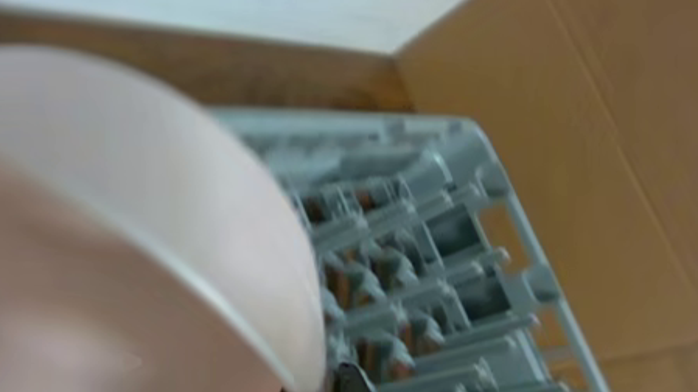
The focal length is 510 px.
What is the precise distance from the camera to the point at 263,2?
1.278 feet

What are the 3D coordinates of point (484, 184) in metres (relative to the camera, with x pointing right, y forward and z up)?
(0.116, 0.448, 0.009)

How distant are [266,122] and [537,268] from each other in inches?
11.14

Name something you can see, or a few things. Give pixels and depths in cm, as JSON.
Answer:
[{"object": "white bowl", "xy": [39, 290], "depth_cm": 12.8}]

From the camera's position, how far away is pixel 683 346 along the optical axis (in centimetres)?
48.5

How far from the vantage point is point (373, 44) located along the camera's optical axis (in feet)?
1.837

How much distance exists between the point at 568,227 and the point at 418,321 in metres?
0.223

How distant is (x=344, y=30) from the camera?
49.5 centimetres

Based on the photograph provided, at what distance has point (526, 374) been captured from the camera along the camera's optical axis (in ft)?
1.389

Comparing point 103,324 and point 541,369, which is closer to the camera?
point 103,324

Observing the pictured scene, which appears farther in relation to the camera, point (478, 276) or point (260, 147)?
point (478, 276)

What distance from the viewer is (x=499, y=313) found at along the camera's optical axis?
17.31 inches

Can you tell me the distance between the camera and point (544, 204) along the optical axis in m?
0.537

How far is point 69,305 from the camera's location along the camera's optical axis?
130 mm

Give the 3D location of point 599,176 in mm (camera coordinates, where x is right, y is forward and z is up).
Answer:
(242, 509, 18)

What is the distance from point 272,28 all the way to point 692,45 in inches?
14.46

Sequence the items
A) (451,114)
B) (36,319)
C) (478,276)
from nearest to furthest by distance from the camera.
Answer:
1. (36,319)
2. (478,276)
3. (451,114)

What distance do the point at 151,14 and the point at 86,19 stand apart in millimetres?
46
